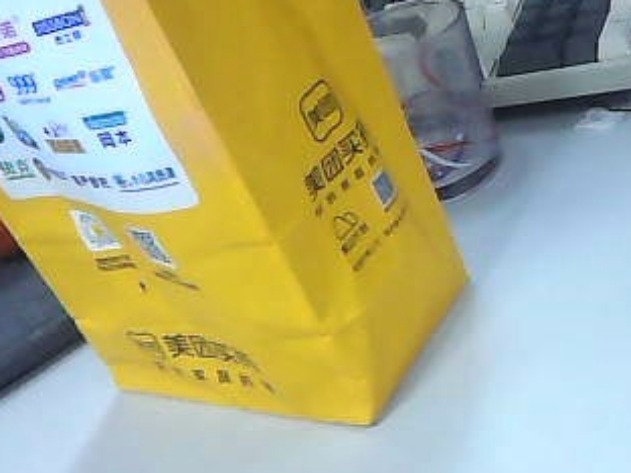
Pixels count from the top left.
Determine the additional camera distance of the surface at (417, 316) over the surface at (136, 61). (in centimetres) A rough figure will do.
Along the optical axis, the surface at (417, 316) is offset behind the surface at (136, 61) by 10 centimeters.
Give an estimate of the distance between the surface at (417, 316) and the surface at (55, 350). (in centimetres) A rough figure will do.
The 3D distance between the surface at (417, 316) and the surface at (55, 350) comes to 21 centimeters.
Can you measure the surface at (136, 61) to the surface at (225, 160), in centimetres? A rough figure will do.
From the surface at (136, 61) to the surface at (225, 160) it is 4 centimeters.
